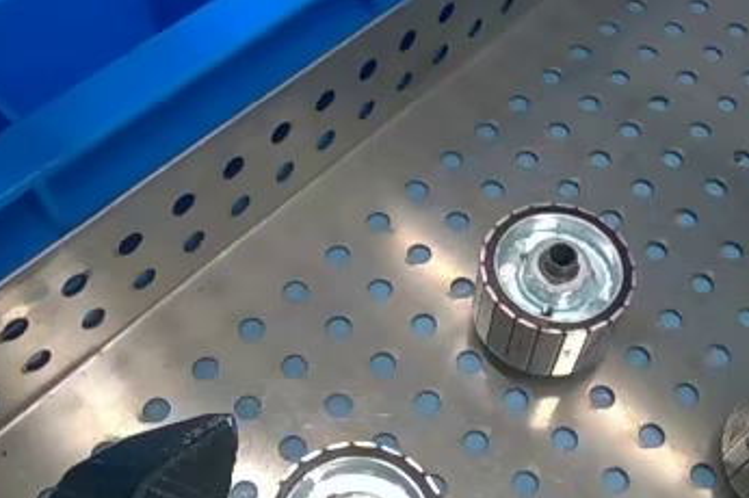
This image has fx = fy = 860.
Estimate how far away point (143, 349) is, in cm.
22.2
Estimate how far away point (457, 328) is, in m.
0.235
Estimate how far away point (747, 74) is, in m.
0.290
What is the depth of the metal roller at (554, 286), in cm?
22.1
